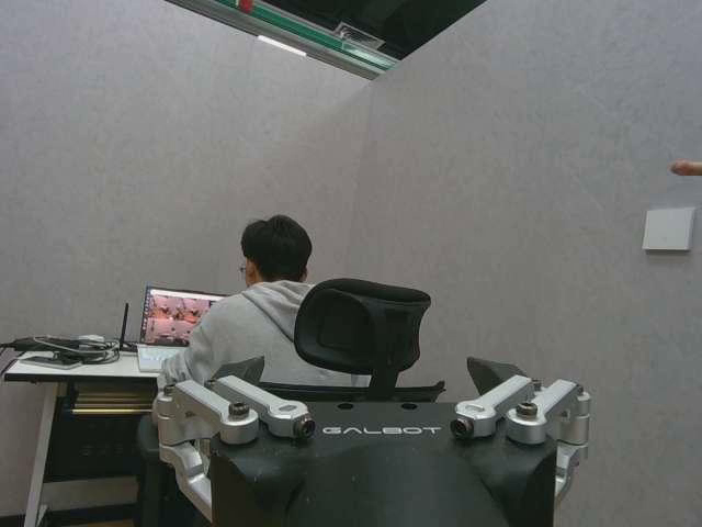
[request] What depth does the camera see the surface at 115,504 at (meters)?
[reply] approx. 1.723 m
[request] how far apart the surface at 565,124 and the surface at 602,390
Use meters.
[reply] approx. 0.688 m
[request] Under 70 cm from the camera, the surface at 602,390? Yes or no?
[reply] no
